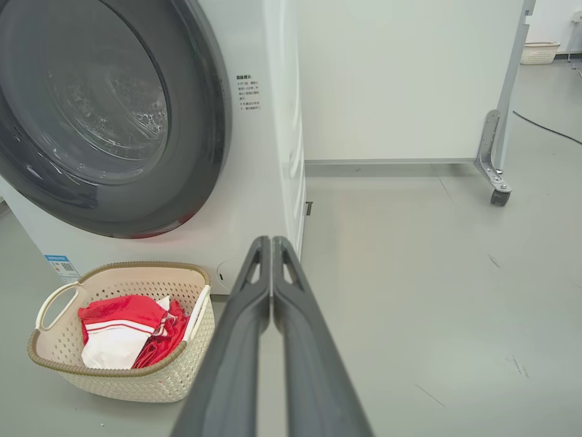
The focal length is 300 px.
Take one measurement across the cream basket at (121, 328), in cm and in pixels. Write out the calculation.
Physical size: about 24.9 cm
Edges: (115, 398), (128, 263)
Apparent size = sqrt((128 - 115)^2 + (398 - 263)^2) = 136 px
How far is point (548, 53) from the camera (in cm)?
233.9
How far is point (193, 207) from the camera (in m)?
0.47
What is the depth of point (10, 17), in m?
0.41
